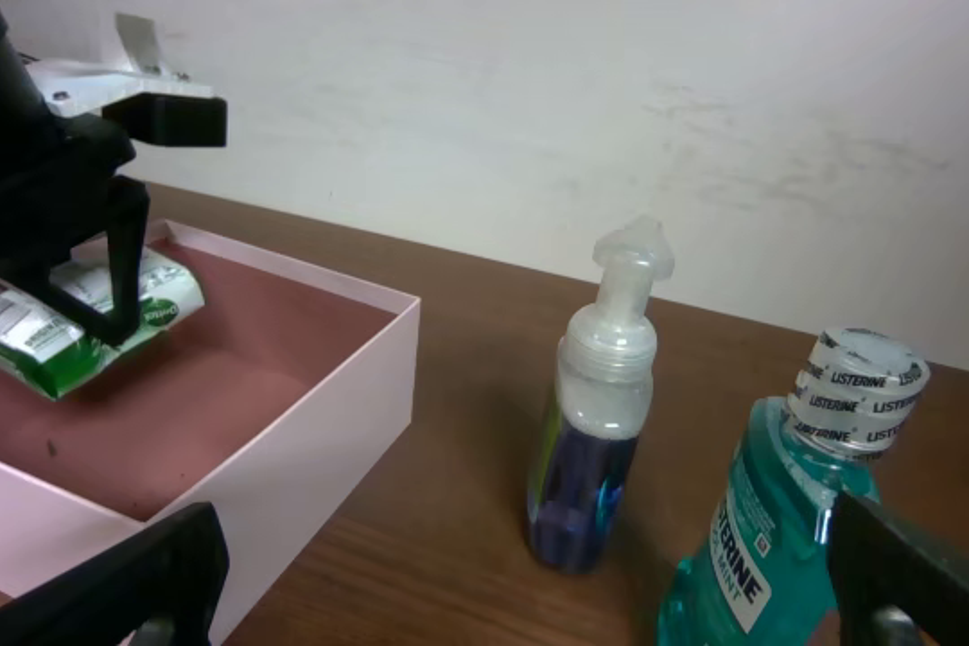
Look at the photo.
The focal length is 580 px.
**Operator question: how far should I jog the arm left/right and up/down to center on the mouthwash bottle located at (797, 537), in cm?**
I'd say 9.0 cm right and 6.3 cm down.

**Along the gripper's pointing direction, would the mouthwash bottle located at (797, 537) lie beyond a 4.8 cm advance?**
yep

